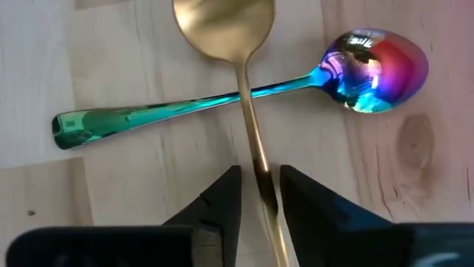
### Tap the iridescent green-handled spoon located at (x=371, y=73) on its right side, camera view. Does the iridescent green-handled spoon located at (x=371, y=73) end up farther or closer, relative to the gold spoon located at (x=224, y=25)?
Closer.

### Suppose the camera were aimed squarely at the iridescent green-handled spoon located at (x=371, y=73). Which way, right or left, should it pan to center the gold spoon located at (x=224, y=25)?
Left.

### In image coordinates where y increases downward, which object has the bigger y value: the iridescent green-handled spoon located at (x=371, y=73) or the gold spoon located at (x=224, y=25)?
The iridescent green-handled spoon.

